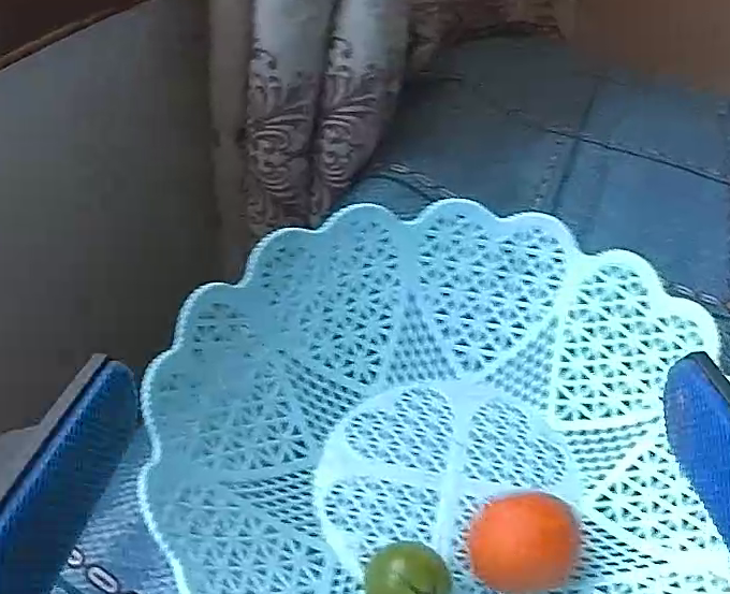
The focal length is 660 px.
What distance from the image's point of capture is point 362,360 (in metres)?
0.282

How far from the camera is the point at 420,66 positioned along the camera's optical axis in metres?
0.459

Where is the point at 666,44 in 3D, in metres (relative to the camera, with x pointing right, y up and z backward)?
(0.548, 0.441, -1.048)

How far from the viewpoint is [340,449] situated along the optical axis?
26.0 centimetres

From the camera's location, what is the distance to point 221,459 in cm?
22.7

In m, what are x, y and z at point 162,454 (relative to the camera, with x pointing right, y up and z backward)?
(-0.064, -0.052, -0.200)

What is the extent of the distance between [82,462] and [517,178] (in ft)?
1.105

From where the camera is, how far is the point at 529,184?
1.260 ft

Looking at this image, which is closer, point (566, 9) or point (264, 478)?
point (264, 478)

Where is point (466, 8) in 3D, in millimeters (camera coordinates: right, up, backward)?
(95, 268, -573)

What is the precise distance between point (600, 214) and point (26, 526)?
0.355 meters

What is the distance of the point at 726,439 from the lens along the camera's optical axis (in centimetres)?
8.8

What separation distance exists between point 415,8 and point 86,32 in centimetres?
24.4

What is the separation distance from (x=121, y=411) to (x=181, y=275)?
0.313 meters

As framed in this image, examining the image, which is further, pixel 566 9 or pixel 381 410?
pixel 566 9

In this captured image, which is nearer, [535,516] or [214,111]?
[535,516]

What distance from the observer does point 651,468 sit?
0.239 m

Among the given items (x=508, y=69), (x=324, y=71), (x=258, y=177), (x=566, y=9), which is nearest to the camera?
(x=324, y=71)

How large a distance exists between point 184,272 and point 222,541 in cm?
23.7

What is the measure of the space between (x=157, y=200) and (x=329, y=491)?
206 mm

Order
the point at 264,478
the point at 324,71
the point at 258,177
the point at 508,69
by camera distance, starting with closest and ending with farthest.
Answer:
the point at 264,478 < the point at 324,71 < the point at 258,177 < the point at 508,69

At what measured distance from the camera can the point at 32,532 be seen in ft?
0.255

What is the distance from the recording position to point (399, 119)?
40.7 cm
